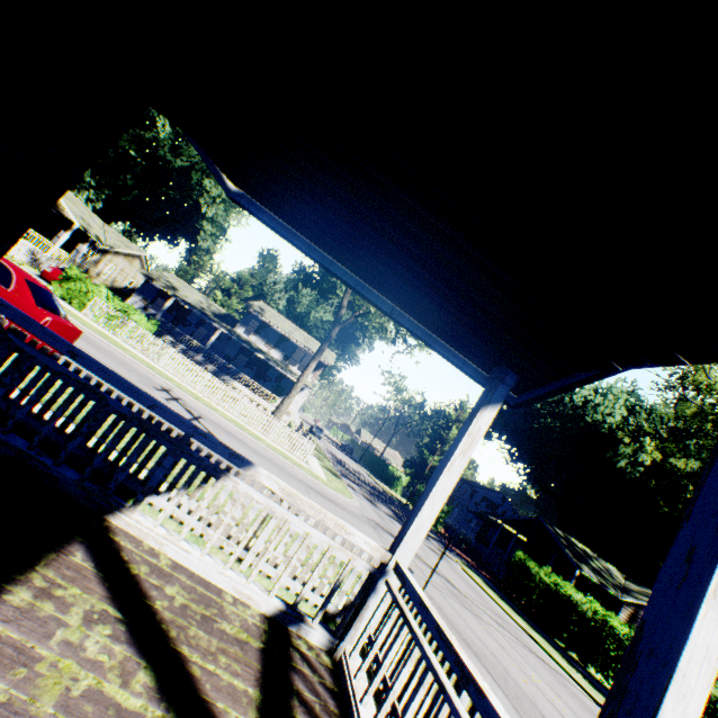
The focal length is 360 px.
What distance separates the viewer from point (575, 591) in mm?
20208

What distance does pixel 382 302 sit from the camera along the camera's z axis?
14.8 feet

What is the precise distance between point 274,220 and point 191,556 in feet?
12.2

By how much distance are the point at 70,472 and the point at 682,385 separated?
3868 cm

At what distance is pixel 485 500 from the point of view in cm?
6726

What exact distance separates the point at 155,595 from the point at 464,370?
3.89 m

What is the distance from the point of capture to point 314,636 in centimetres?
355

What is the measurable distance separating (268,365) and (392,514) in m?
20.7

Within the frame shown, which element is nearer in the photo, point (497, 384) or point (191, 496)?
point (497, 384)

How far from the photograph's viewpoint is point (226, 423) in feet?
58.0

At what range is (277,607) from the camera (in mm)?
3512

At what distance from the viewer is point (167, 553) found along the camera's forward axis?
3360 mm

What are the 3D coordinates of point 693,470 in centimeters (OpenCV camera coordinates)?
(4386, 1462, 4715)

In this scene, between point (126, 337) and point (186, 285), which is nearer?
point (126, 337)

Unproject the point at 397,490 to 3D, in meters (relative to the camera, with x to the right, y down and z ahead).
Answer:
(5.39, 18.10, 49.82)

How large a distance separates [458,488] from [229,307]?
5510cm

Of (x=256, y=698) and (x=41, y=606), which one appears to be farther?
(x=256, y=698)

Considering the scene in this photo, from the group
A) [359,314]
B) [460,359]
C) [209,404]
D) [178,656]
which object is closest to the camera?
[178,656]

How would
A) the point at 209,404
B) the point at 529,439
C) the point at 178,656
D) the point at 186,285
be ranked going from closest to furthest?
1. the point at 178,656
2. the point at 209,404
3. the point at 186,285
4. the point at 529,439

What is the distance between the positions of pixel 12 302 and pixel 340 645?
32.0ft

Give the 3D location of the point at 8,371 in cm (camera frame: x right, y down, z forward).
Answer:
(-550, 20, 565)

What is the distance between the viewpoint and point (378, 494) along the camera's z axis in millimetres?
33009

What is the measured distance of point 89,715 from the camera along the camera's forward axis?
1.79 m
